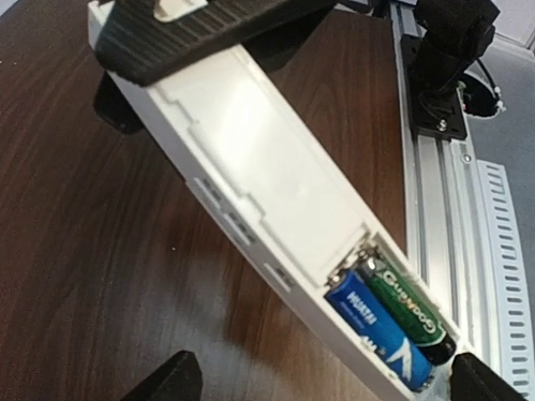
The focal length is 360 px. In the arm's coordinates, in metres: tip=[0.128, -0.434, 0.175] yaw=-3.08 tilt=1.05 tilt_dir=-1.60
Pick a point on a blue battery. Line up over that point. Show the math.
Blue battery: pixel (351, 297)
Where the gripper would land: (286, 395)
Gap right in the image ≈ 0.002 m
Gap up in the image ≈ 0.017 m
Image right, in the arm's axes = (cos(yaw), sin(yaw)) = (cos(-3.08), sin(-3.08)) = (-0.998, -0.062)
Image up, in the arm's axes = (-sin(yaw), cos(yaw)) = (0.062, -0.998)
Move = gap right × image right + gap up × image up = 0.002 × (-0.998, -0.062) + 0.017 × (0.062, -0.998) = (-0.001, -0.017) m
Goal = tip + move = (0.128, -0.434) + (-0.001, -0.017) = (0.127, -0.451) m
Length of the move = √((-0.001)² + (-0.017)²) = 0.017 m
Lined up already (within 0.02 m)? 0.017 < 0.02, so yes
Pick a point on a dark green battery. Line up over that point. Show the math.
Dark green battery: pixel (389, 286)
Where the gripper would land: (286, 395)
Gap right in the image ≈ 0.013 m
Gap up in the image ≈ 0.021 m
Image right, in the arm's axes = (cos(yaw), sin(yaw)) = (cos(-3.08), sin(-3.08)) = (-0.998, -0.062)
Image up, in the arm's axes = (-sin(yaw), cos(yaw)) = (0.062, -0.998)
Move = gap right × image right + gap up × image up = 0.013 × (-0.998, -0.062) + 0.021 × (0.062, -0.998) = (-0.012, -0.022) m
Goal = tip + move = (0.128, -0.434) + (-0.012, -0.022) = (0.116, -0.456) m
Length of the move = √((-0.012)² + (-0.022)²) = 0.025 m
Lined up already (within 0.02 m)? 0.025 ≥ 0.02, so no
